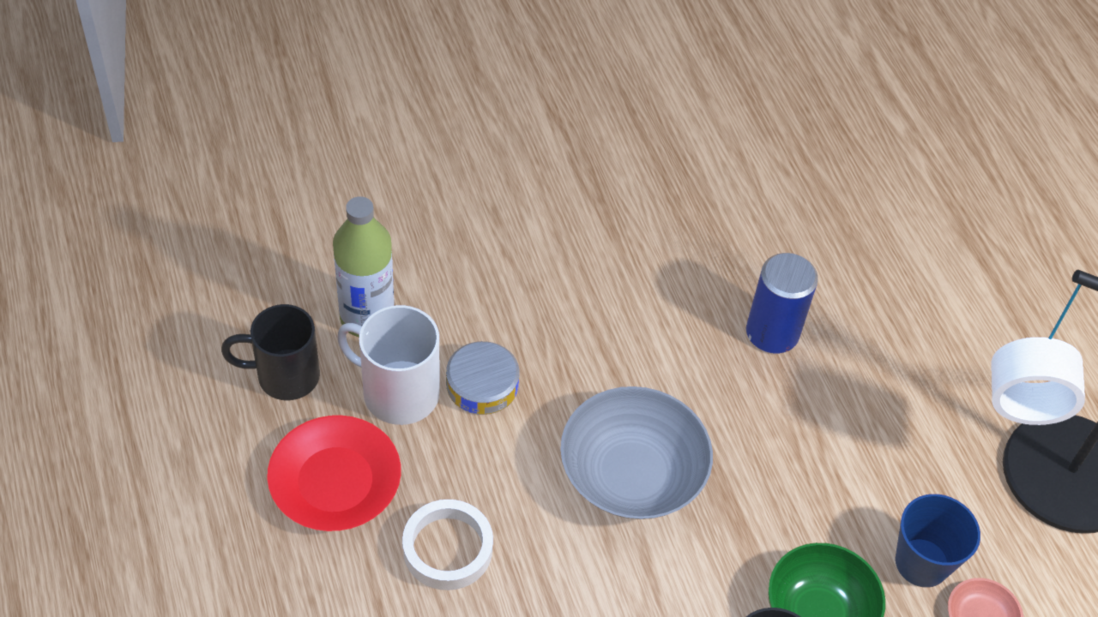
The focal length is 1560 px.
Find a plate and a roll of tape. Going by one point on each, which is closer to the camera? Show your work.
Plate: at (334, 473), depth ≈ 174.9 cm
Roll of tape: at (1037, 367), depth ≈ 159.0 cm
Comparison: 159.0 < 174.9
Answer: roll of tape
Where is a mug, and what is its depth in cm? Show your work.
Location: (280, 338)
Edges: (254, 320), (310, 392)
Apparent span = √((310 - 254)² + (392 - 320)²) = 91 px
Real span ≈ 10.5 cm
Depth = focal length × real span / apparent span = 1560 × 10.5 / 91 = 180.0 cm
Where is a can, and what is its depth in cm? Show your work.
Location: (482, 378)
Edges: (482, 341), (482, 414)
Apparent span = 414 - 341 = 73 px
Real span ≈ 8.8 cm
Depth = focal length × real span / apparent span = 1560 × 8.8 / 73 = 188.1 cm
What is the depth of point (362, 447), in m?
1.766
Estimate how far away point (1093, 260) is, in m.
1.995
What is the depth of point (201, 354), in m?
1.837
